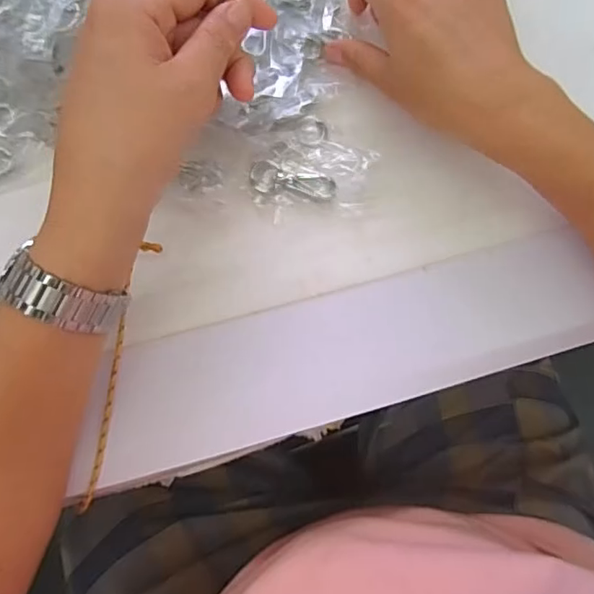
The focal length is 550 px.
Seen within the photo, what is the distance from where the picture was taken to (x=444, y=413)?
1.738ft

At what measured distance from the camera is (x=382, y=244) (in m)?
0.359

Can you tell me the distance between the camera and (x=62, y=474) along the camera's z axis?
0.319 metres

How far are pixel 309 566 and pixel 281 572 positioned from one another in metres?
0.018

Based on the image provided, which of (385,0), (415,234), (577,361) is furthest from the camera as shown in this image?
(577,361)

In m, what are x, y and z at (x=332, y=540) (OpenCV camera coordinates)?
(0.025, 0.158, 0.386)

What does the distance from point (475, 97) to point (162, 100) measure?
177 mm

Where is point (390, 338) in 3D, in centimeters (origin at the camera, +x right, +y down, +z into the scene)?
(6.1, 2.5, 35.7)

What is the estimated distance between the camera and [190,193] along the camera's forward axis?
1.180 feet

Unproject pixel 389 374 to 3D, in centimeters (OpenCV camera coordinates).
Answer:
(5.9, 4.7, 35.2)

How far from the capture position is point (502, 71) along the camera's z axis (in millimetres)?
291

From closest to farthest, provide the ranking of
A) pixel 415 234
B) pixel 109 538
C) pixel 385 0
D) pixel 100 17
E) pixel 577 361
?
1. pixel 100 17
2. pixel 385 0
3. pixel 415 234
4. pixel 109 538
5. pixel 577 361

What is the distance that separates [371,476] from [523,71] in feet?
1.306

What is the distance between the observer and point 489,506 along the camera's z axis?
1.524ft

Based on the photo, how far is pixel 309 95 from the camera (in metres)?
0.373

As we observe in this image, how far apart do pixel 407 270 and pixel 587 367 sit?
0.958 m

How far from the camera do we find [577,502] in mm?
493

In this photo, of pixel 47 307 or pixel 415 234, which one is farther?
pixel 415 234

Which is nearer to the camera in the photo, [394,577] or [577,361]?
[394,577]

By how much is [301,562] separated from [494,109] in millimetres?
302

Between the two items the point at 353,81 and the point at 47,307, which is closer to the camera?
the point at 47,307

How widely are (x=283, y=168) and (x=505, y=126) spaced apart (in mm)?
144

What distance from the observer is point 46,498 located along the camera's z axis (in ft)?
1.013
